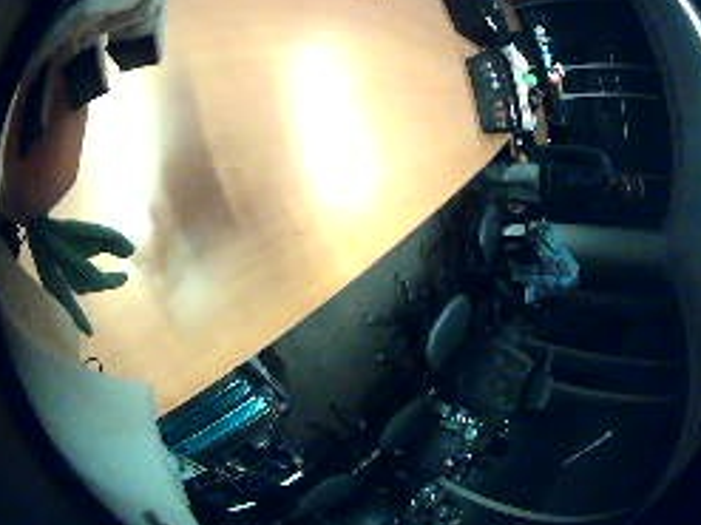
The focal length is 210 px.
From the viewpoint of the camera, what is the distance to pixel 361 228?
379 millimetres

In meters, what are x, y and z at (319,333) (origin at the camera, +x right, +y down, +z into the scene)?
(-0.197, 0.442, 1.297)

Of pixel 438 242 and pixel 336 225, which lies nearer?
pixel 336 225

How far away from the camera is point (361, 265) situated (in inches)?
15.59

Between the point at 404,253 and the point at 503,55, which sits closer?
the point at 503,55

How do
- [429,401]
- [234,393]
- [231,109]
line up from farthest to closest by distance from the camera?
[429,401]
[234,393]
[231,109]

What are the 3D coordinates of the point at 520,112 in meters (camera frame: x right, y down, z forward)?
(0.817, -0.705, 0.644)

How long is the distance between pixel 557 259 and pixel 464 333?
95.0cm

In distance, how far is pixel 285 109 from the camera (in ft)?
0.82

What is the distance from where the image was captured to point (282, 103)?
24.3cm

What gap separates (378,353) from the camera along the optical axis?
1.68m

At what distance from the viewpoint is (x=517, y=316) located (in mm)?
2195

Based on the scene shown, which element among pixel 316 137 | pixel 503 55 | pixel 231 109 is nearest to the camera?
pixel 231 109

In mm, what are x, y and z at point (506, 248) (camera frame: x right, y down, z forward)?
(1499, -94, 1706)

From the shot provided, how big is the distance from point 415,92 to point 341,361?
61.32 inches

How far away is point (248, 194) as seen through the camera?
253mm

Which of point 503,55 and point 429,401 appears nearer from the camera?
point 503,55

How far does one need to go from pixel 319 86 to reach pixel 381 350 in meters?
1.77

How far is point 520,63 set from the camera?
0.53 metres

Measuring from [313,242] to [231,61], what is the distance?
0.30m

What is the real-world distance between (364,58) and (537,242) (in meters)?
1.85

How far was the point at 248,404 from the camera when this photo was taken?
0.34 metres

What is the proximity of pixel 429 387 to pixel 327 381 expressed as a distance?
0.87 m
